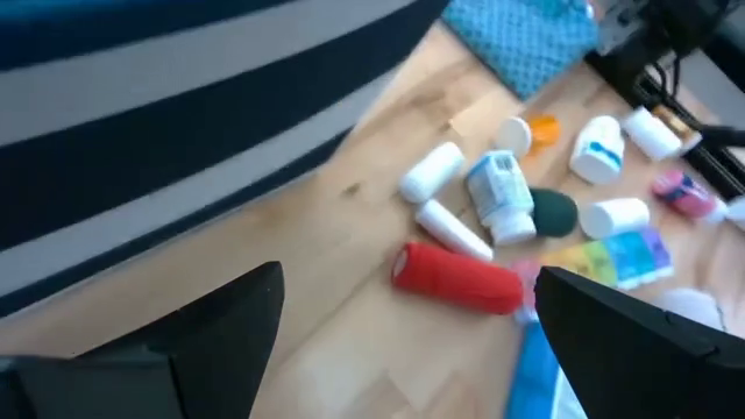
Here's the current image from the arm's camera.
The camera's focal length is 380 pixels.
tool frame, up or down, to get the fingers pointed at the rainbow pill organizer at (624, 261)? down
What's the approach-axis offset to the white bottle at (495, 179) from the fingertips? 243 millimeters
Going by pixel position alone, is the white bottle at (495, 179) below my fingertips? no
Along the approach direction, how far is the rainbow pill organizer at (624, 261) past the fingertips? 243 millimeters
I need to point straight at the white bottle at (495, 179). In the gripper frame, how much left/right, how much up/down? 100 millimeters right, then 35 millimeters down
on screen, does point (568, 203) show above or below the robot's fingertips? above
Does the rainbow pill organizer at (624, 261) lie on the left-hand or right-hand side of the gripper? right
